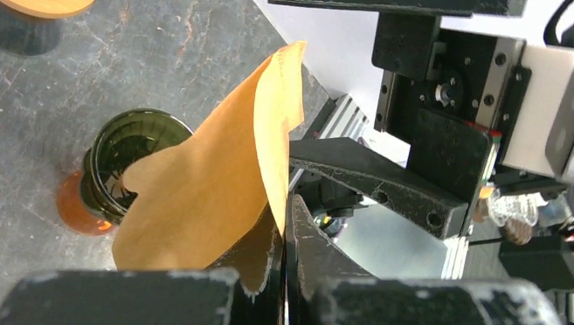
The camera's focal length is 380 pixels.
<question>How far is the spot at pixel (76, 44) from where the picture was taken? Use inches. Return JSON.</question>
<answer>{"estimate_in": 20.7}</answer>
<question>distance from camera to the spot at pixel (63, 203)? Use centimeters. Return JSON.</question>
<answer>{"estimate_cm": 46.8}</answer>
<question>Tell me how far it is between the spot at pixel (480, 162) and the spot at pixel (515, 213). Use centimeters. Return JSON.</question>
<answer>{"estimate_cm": 90.3}</answer>
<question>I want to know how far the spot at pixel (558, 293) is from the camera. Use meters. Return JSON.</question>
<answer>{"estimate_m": 3.667}</answer>
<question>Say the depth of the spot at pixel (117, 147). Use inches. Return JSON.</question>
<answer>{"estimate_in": 14.1}</answer>
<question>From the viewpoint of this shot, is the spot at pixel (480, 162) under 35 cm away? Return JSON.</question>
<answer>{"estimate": true}</answer>
